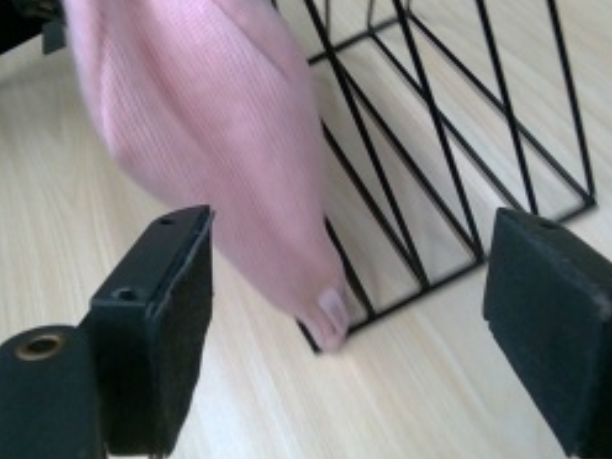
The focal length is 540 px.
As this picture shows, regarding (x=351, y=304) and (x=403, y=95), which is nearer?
(x=351, y=304)

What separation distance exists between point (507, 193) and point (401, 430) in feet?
0.44

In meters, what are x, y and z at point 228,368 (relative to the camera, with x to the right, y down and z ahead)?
(-0.040, 0.071, 0.279)

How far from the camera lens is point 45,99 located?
422mm

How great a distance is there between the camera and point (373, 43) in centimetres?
36.7

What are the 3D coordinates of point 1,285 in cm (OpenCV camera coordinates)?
(-19.5, 3.5, 34.0)

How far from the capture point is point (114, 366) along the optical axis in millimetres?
71

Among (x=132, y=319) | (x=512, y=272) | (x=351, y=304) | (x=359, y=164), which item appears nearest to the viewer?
(x=132, y=319)

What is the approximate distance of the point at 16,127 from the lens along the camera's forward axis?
1.361 ft

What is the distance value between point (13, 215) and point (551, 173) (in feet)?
1.13

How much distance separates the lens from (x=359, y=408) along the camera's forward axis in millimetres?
254

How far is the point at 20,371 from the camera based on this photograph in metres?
0.06

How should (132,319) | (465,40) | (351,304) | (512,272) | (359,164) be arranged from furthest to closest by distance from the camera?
(465,40), (359,164), (351,304), (512,272), (132,319)

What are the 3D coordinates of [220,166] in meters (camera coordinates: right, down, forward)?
(-0.030, -0.022, 0.189)

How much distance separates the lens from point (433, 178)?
0.997 feet

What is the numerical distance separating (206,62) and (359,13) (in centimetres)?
24.7

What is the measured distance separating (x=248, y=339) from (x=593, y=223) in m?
0.18

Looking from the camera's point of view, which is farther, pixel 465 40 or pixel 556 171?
pixel 465 40

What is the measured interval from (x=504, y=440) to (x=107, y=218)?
26.1cm

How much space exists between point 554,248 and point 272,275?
142 millimetres

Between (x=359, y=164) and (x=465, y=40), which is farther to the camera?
(x=465, y=40)

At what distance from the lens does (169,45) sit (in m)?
0.17

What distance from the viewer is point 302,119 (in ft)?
0.62
